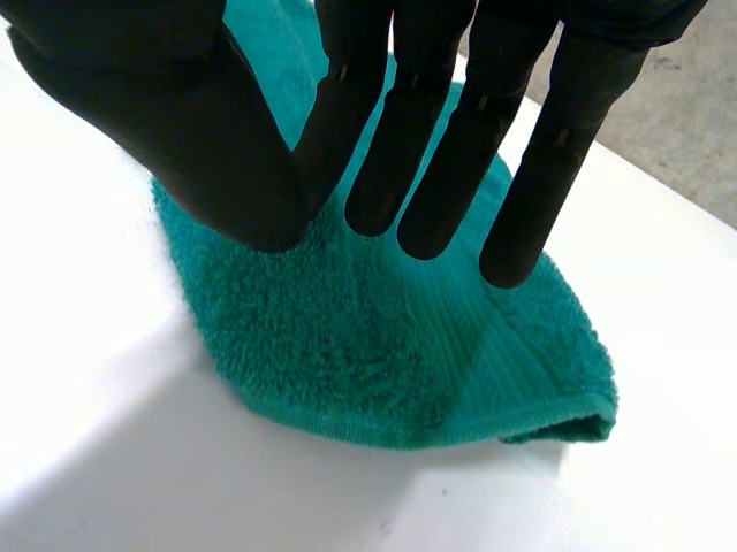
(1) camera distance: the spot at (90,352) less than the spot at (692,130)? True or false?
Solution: True
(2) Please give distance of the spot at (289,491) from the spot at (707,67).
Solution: Somewhere around 58.3 cm.
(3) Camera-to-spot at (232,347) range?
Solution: Around 12.8 cm.
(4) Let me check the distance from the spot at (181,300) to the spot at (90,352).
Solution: 3.0 cm
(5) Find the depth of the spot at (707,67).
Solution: Approximately 47.0 cm.
